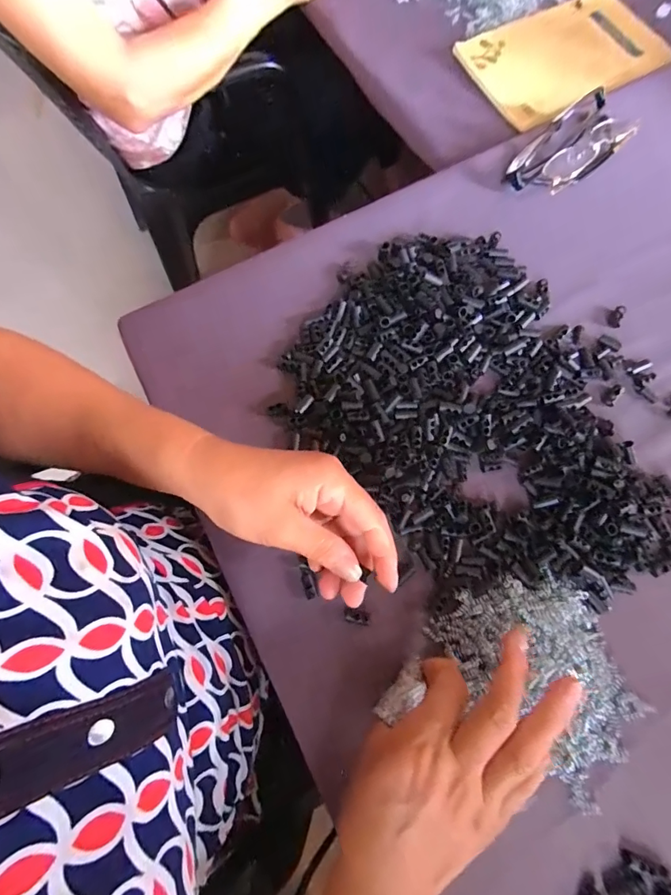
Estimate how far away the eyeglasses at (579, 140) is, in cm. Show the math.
Edges: (507, 183), (605, 94)
Physical size ≈ 12.7 cm
Size in pixels = √((605 - 507)² + (183 - 94)²) = 132 px
Focal length ≈ 430 px
Distance from the camera = focal length · physical size / size in pixels = 430 · 12.7 / 132 = 41.4 cm
